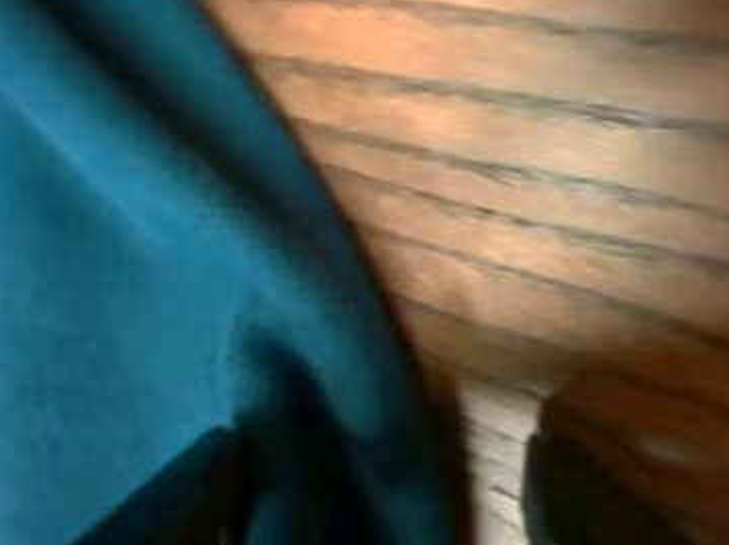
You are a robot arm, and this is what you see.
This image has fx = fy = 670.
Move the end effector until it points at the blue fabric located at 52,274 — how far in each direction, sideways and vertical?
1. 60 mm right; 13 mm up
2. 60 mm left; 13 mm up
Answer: 2.
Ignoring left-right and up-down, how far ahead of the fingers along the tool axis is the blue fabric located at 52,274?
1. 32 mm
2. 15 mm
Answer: 1.
